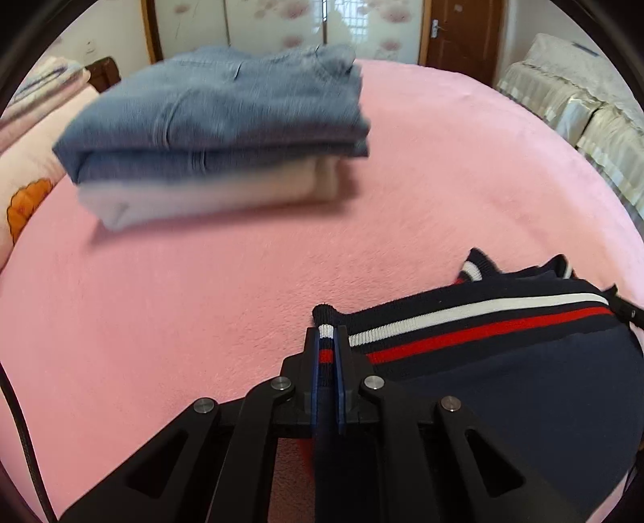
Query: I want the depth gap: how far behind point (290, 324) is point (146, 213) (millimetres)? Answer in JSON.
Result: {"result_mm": 50}
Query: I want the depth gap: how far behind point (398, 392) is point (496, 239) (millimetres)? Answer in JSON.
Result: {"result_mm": 94}
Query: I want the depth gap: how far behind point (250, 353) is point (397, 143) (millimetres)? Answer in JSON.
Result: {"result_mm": 127}
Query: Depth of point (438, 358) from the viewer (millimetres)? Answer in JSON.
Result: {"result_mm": 96}
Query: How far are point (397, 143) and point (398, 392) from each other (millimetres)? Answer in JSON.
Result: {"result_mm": 266}
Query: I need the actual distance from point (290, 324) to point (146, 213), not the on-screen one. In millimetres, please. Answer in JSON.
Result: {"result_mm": 171}
